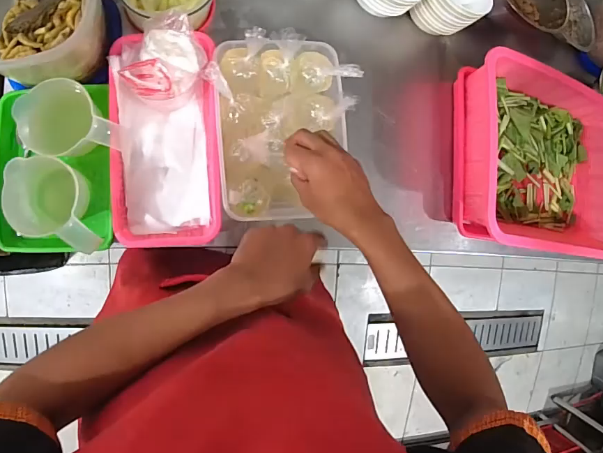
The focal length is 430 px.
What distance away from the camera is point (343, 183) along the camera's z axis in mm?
465

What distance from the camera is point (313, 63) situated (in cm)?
55.5

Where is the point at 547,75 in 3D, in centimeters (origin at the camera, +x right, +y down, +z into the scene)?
(42.3, -26.6, 60.6)

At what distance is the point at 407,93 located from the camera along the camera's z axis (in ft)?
2.213

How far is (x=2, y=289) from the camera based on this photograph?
1.271 m

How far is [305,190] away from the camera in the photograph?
1.587 feet

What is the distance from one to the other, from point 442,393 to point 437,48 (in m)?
0.559

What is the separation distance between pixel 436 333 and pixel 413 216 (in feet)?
0.999

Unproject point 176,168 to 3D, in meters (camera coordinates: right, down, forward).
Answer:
(-0.167, -0.082, 0.562)

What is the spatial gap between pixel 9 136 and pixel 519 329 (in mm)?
2165

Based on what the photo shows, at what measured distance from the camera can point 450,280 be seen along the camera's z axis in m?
1.719

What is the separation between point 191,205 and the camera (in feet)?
1.874

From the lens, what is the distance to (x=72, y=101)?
0.504 m

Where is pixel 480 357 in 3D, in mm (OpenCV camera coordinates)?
(195, 128, 411)

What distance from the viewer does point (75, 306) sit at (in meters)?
1.366

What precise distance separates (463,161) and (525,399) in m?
1.893
